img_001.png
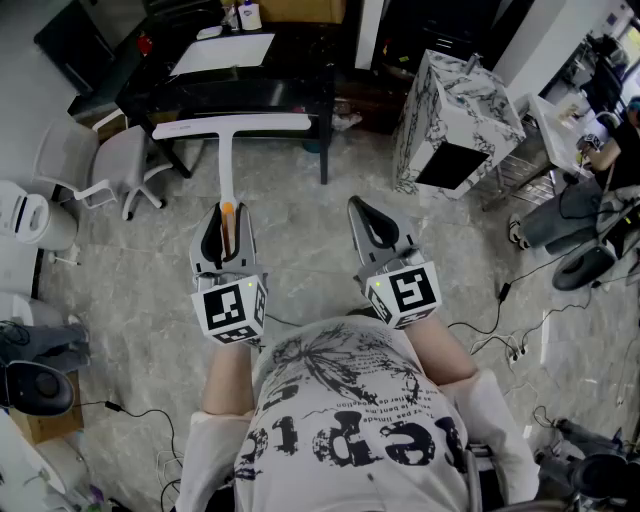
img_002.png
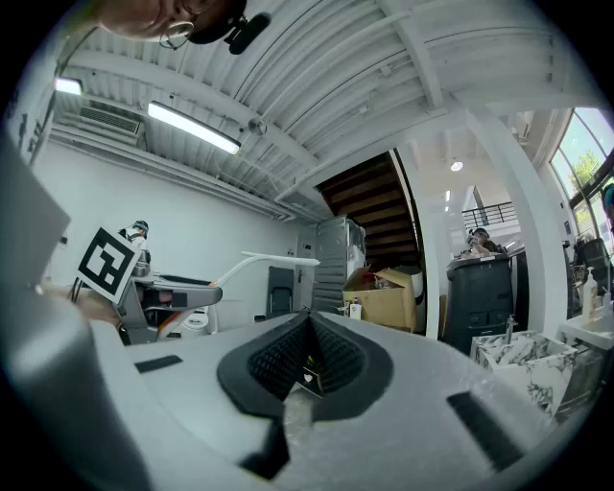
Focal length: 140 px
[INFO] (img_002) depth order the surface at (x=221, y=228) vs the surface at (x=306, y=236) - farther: surface at (x=306, y=236)
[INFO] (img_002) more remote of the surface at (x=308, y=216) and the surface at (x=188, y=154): surface at (x=308, y=216)
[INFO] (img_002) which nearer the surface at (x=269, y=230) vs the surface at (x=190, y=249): surface at (x=190, y=249)
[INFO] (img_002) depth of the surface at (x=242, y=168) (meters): 2.25
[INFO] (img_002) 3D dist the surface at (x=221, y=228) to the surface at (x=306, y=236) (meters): 2.23
